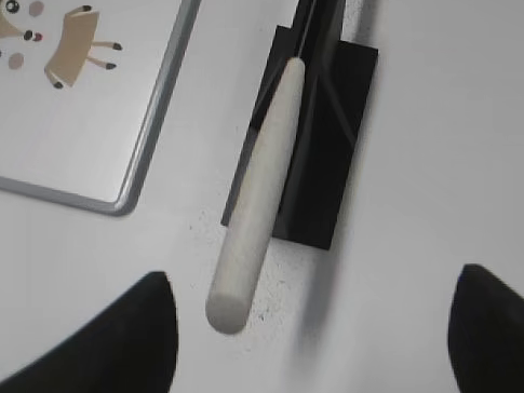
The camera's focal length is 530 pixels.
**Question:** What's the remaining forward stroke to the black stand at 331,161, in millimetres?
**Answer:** 259 millimetres.

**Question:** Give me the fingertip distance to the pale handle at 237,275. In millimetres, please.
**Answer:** 105 millimetres.

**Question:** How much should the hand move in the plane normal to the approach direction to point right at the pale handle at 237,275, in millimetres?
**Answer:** Left: 32 millimetres, down: 46 millimetres.

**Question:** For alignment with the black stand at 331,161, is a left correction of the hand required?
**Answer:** No.

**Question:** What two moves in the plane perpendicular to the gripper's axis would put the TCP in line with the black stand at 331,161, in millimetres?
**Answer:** Right: 15 millimetres, down: 58 millimetres.

